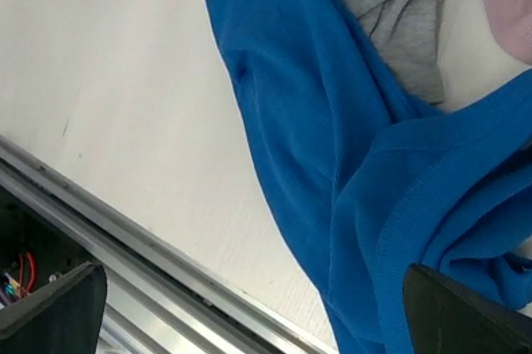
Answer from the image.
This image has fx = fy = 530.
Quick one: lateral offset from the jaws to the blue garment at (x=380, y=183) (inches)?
2.5 right
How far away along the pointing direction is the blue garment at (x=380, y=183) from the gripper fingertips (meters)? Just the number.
0.100
